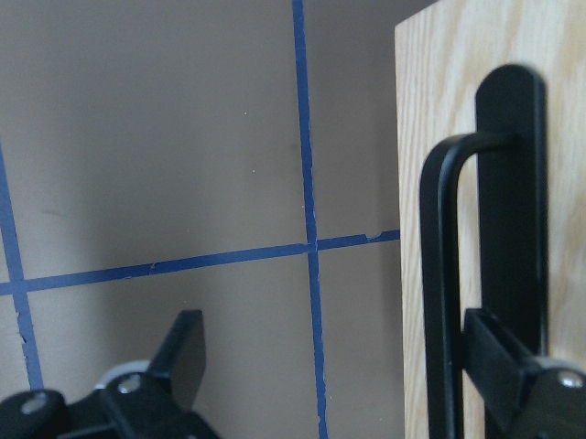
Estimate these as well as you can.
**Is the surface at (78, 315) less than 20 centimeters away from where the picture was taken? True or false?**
False.

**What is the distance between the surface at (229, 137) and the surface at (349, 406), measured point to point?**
28.7 centimeters.

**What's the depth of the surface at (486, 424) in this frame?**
20.5 centimeters.

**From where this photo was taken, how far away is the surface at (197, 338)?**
13.5 centimeters.

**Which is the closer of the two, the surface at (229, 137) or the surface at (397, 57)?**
The surface at (397, 57).

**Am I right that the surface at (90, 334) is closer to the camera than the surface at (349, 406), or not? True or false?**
True.

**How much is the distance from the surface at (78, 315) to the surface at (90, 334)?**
1.9 centimeters.

